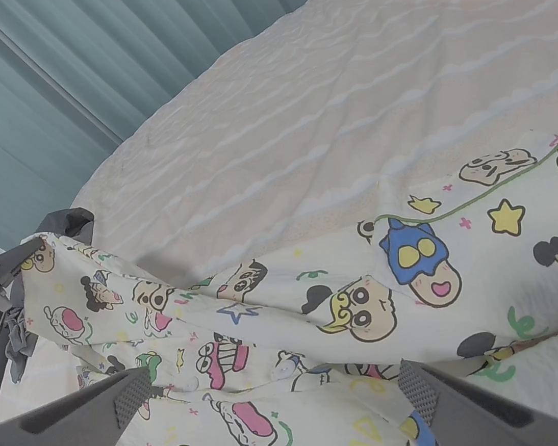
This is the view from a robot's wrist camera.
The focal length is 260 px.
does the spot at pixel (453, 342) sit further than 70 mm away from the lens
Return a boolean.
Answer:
True
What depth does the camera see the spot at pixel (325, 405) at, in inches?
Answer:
Roughly 4.9 in.
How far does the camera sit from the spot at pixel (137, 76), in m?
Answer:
1.209 m from the camera.
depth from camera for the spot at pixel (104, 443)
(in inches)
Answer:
Close to 2.0 in.
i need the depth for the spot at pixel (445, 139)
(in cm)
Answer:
Looks like 19.5 cm.
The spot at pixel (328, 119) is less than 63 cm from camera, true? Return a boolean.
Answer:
True
